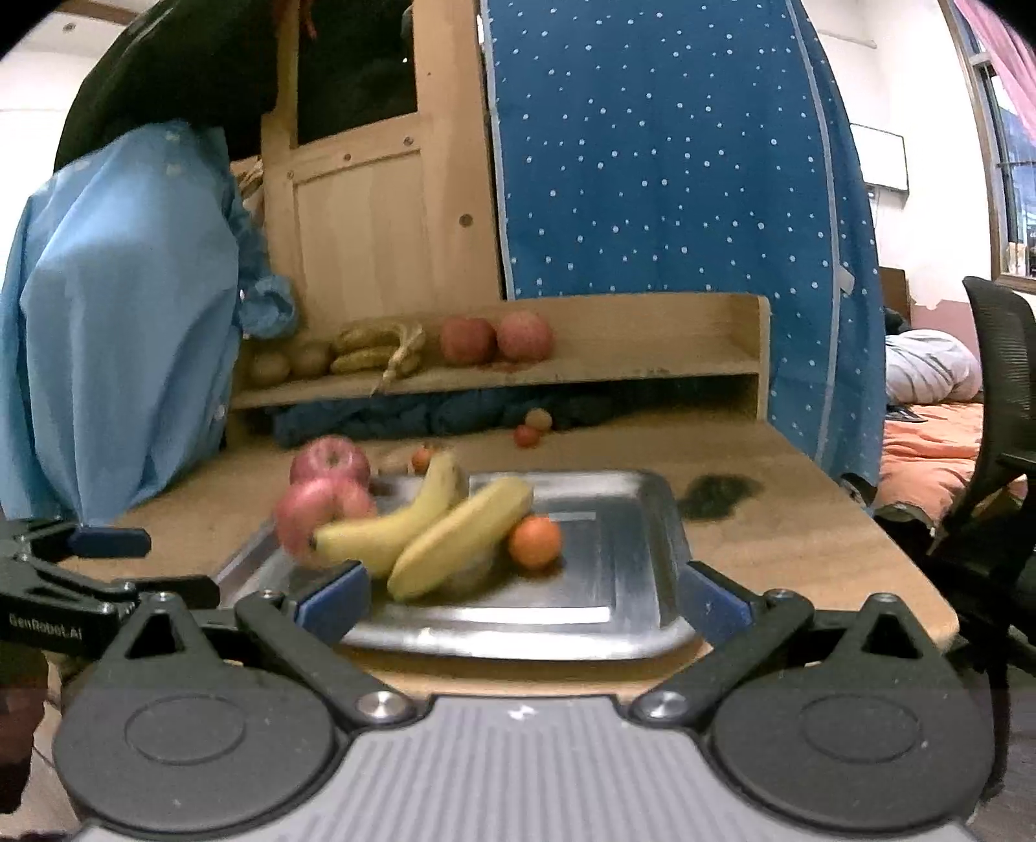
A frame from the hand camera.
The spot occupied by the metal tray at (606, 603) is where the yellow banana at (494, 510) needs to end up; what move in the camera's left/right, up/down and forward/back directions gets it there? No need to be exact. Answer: Right: 6 centimeters; down: 5 centimeters; back: 3 centimeters.
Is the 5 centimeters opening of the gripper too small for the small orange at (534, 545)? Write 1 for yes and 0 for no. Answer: 0
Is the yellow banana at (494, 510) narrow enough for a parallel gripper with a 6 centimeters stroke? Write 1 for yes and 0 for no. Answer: 1
